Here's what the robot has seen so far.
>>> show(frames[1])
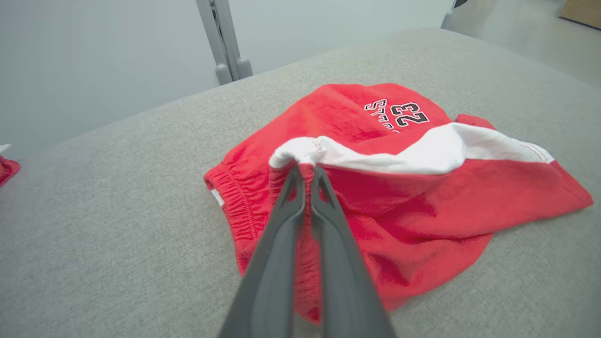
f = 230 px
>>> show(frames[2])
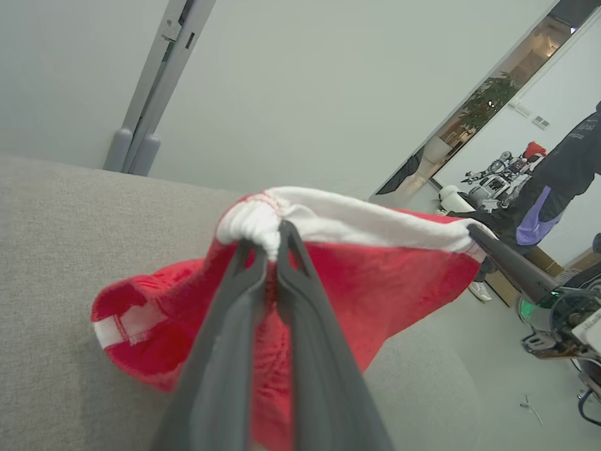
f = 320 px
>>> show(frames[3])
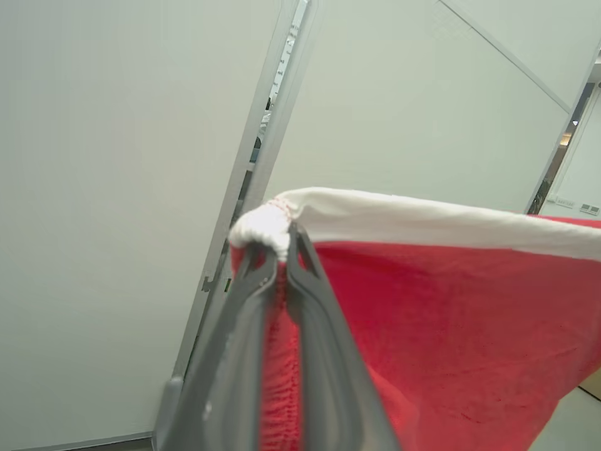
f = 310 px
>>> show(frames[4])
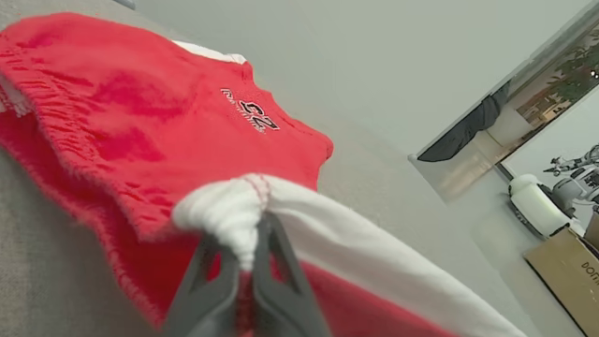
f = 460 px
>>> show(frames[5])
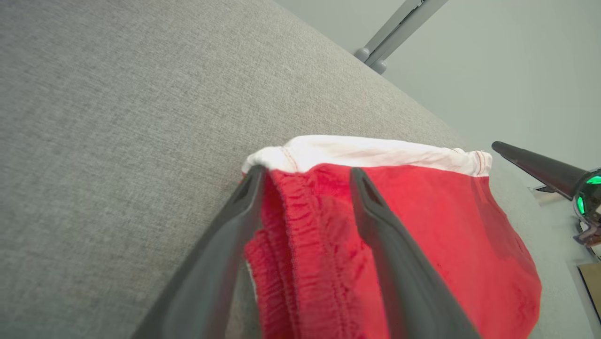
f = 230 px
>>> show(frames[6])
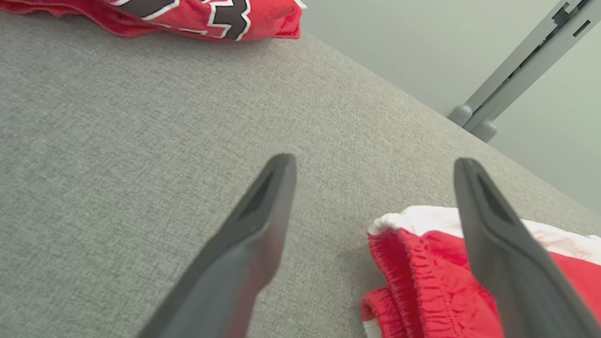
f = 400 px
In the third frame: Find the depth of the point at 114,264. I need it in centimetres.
about 55.0 cm
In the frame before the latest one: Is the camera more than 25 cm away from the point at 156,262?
nope
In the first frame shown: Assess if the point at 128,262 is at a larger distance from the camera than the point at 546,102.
nope
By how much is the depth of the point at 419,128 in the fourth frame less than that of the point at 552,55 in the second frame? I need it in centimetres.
206.0 cm
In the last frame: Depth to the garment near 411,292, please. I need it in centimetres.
about 19.6 cm
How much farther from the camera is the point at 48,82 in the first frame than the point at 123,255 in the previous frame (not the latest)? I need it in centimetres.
40.1 cm
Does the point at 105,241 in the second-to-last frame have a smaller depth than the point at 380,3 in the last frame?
yep
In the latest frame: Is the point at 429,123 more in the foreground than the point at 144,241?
nope
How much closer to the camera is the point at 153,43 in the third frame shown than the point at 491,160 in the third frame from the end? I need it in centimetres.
372.0 cm
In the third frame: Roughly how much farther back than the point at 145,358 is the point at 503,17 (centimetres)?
about 17.7 cm
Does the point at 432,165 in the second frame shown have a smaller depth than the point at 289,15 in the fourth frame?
nope
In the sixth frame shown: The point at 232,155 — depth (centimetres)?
about 24.9 cm
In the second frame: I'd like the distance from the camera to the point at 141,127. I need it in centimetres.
about 72.8 cm
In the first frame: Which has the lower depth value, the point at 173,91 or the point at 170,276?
the point at 170,276
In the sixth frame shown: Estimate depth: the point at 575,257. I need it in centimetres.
about 32.8 cm
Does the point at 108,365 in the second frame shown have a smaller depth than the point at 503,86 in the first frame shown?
yep
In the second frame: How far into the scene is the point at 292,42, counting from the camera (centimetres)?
about 75.9 cm
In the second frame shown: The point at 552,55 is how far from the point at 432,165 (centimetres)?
about 159.3 cm
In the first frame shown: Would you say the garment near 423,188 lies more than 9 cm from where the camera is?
yep
